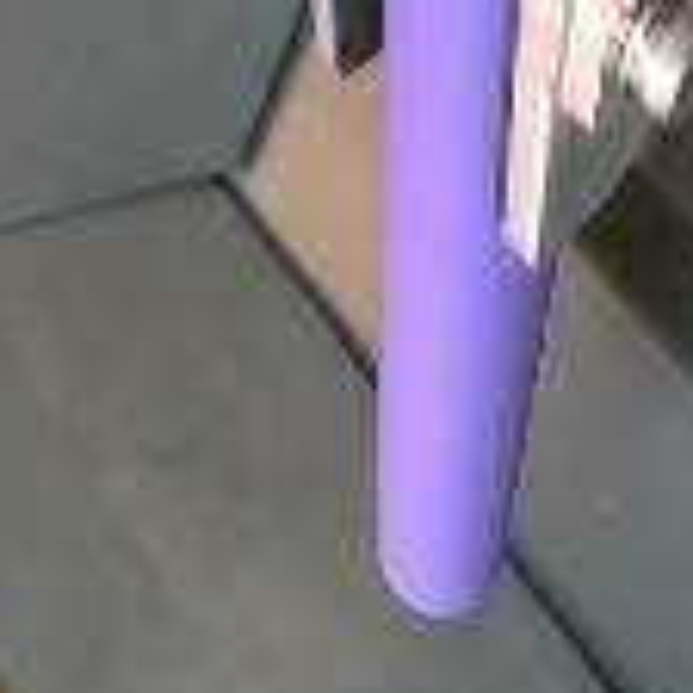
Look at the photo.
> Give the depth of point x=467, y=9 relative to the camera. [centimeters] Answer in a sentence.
That's 12.3 centimetres.
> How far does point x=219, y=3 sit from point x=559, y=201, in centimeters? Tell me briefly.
About 37.8 centimetres, straight-line.
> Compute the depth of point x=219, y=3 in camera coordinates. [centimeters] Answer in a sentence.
That's 47.8 centimetres.
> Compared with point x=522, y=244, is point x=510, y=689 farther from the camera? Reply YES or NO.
YES
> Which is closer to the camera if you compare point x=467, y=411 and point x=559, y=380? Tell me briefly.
Going with point x=467, y=411.
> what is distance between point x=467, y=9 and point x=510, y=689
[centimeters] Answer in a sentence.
My estimate is 34.8 centimetres.
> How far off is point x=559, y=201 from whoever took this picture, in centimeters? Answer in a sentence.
I'd estimate 12.9 centimetres.
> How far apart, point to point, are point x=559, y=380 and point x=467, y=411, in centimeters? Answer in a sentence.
The distance is about 26.2 centimetres.
